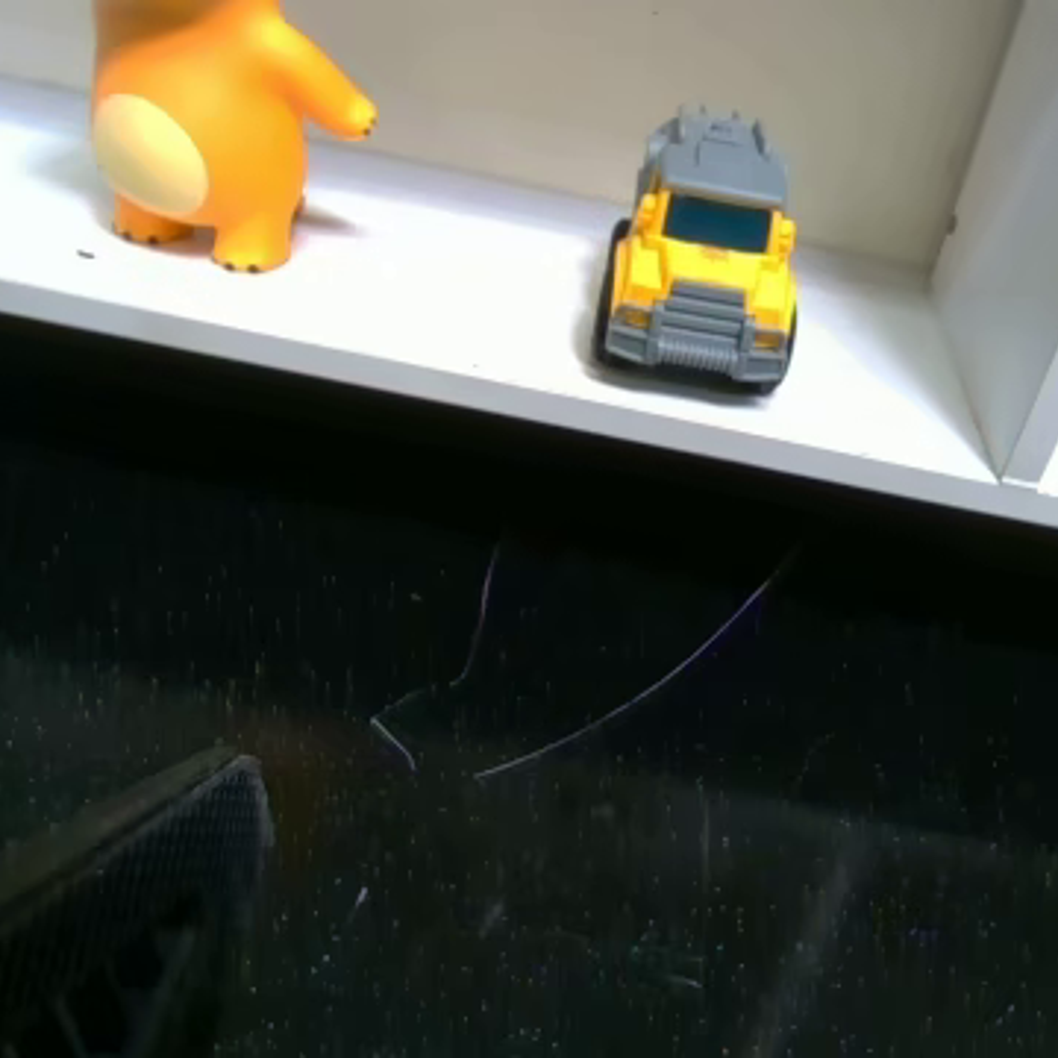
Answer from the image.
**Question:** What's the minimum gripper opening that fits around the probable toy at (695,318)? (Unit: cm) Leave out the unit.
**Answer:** 5.6

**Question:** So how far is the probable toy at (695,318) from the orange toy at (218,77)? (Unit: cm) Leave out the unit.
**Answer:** 16.4

